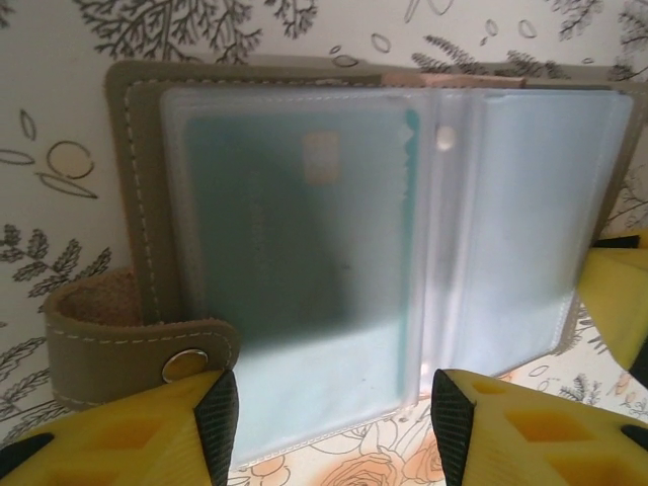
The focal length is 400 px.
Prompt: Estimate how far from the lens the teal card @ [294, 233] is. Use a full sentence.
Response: The teal card @ [294, 233] sits 9.3 cm from the camera.

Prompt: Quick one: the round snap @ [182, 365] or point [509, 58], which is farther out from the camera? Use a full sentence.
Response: Comparing point [509, 58] with the round snap @ [182, 365], the object at greater depth is point [509, 58].

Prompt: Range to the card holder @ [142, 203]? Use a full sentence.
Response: The camera's distance to the card holder @ [142, 203] comes out to 8.1 cm.

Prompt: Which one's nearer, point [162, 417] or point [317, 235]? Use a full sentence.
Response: Of the two, point [162, 417] and point [317, 235], the one nearest the camera is point [162, 417].

